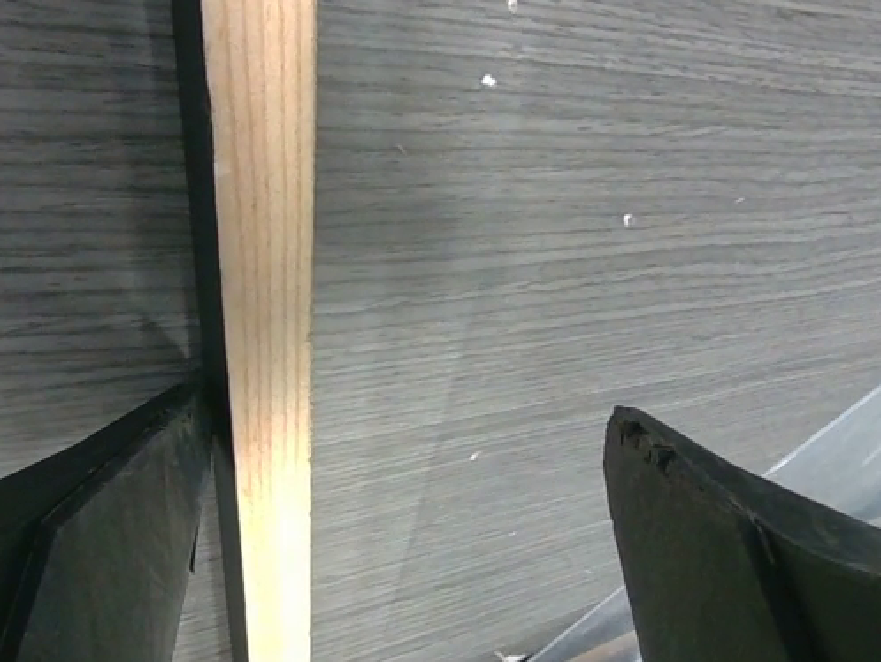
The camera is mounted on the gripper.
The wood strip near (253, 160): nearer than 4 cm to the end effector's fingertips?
nope
